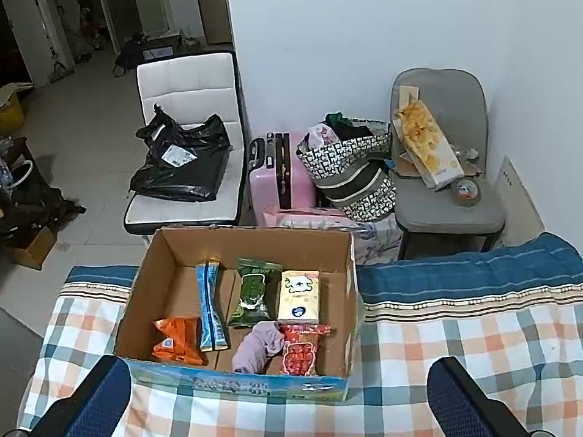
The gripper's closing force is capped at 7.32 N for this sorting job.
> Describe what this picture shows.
An open cardboard box holding several packets and a crumpled cloth sits on a patterned bedspread, with two chairs, a pink suitcase and bags behind it.
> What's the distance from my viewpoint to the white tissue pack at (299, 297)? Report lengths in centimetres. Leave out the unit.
57.8
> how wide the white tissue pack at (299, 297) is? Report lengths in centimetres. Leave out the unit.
6.2
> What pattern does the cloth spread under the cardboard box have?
It has a checked pattern with a striped, dark blue border.
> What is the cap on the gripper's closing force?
7.32 N
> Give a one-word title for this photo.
Unpacking
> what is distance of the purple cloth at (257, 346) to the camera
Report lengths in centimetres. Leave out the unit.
54.1
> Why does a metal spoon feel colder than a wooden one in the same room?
Metal conducts heat away from your hand faster than wood does.
